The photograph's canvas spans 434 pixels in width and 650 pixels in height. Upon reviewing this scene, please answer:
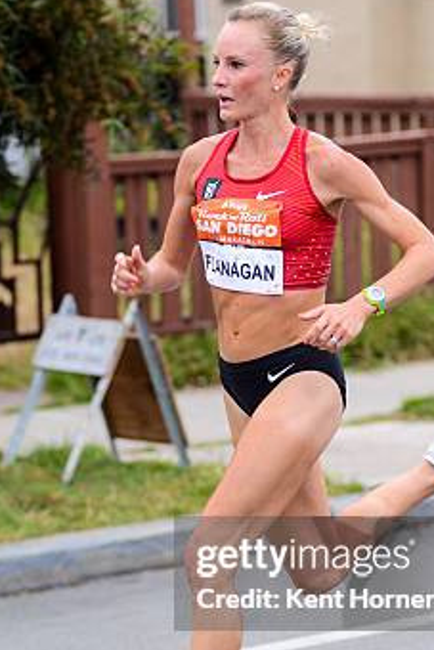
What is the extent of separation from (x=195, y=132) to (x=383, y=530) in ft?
35.6

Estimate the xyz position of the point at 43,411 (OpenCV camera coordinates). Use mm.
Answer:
(-979, 490, 13030)

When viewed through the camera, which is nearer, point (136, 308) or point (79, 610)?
point (79, 610)

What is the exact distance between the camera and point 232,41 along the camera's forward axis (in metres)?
5.71

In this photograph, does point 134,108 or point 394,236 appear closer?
point 394,236

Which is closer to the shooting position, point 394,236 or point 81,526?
point 394,236

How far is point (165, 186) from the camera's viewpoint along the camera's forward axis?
1478 cm

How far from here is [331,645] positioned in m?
7.83

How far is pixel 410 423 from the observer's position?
40.6 feet

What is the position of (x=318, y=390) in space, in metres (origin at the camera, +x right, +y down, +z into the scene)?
(0.25, 0.16, 5.76)

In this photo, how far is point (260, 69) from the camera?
5.73 metres

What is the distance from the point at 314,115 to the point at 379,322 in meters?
4.84

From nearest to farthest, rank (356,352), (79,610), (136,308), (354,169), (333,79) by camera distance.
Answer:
(354,169), (79,610), (136,308), (356,352), (333,79)

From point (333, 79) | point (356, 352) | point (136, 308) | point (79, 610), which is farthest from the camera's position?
point (333, 79)

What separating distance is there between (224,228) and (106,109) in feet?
16.6

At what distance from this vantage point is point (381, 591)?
8851 millimetres

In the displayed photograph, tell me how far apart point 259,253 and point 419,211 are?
1062cm

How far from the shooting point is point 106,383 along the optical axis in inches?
417

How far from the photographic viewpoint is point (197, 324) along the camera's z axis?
1484 centimetres

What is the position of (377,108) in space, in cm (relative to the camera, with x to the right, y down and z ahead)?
(140, -189, 2015)

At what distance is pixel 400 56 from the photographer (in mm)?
26104

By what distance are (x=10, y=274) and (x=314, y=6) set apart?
12.5 m

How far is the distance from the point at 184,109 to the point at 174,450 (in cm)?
610
